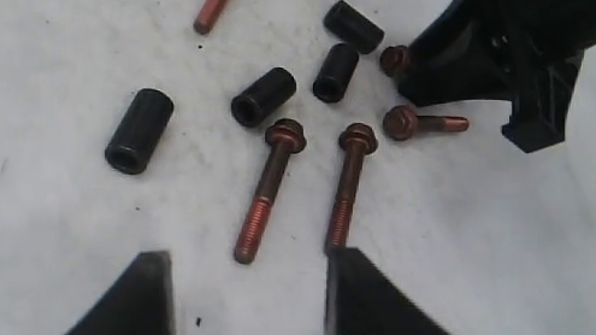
[INFO] object length the lone sleeve: 37 millimetres
[INFO] the lone sleeve physical width: 16 millimetres
